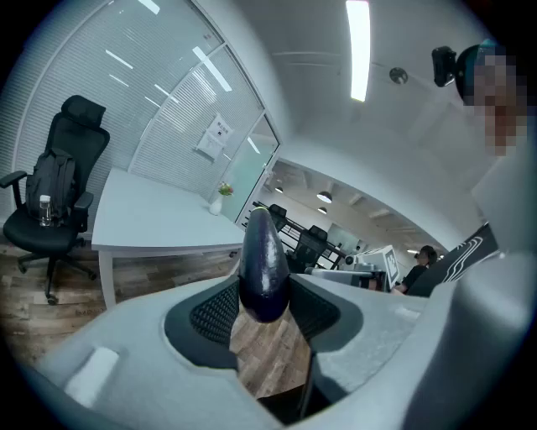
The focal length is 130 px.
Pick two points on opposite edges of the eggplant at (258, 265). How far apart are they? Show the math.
True size ≈ 4.2 cm
Edges: (239, 265), (288, 265)
Size in pixels = 288 - 239 = 49 px
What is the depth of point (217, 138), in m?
1.409
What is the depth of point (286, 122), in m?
2.334
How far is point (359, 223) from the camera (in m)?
5.064
